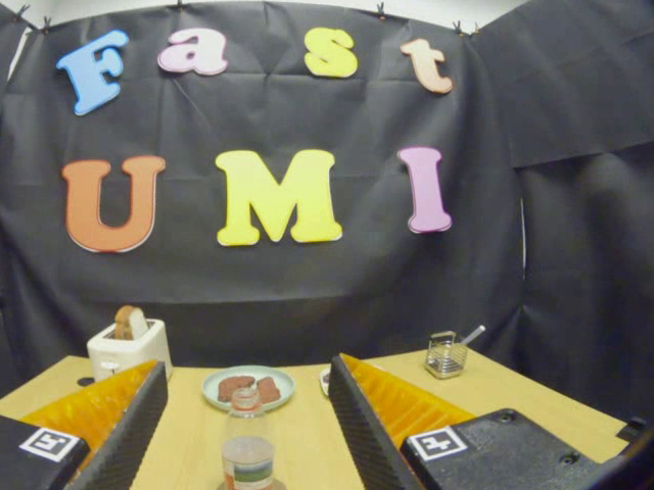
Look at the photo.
1. What's the distance between the pale plate near <209, 387> and the white toaster near <130, 348>?
approximately 21.6 cm
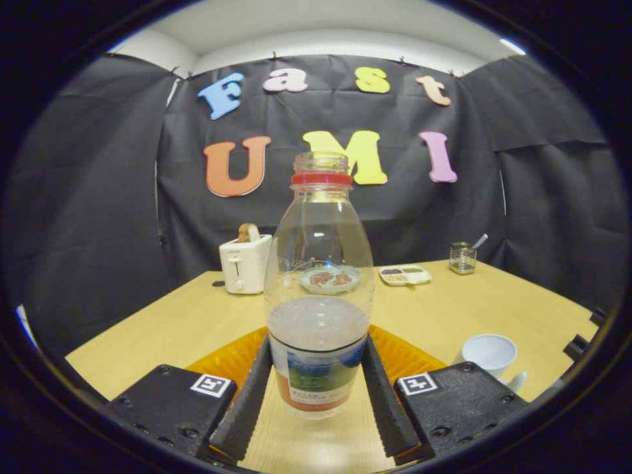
2. What's the distance between the wooden table near <164, 329> and the small divided tray near <405, 274>?
approximately 69.2 cm
